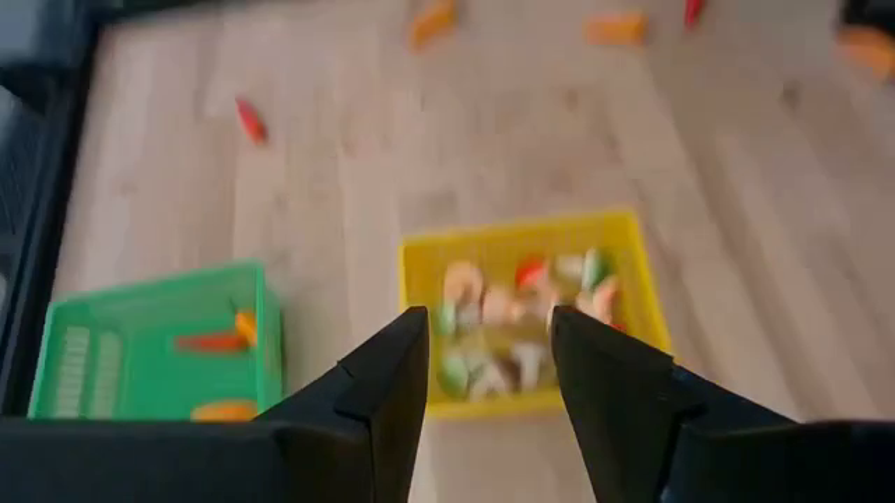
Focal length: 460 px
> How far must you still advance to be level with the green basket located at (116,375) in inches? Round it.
around 7 in
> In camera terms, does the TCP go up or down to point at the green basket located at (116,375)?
down
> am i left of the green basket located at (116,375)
no
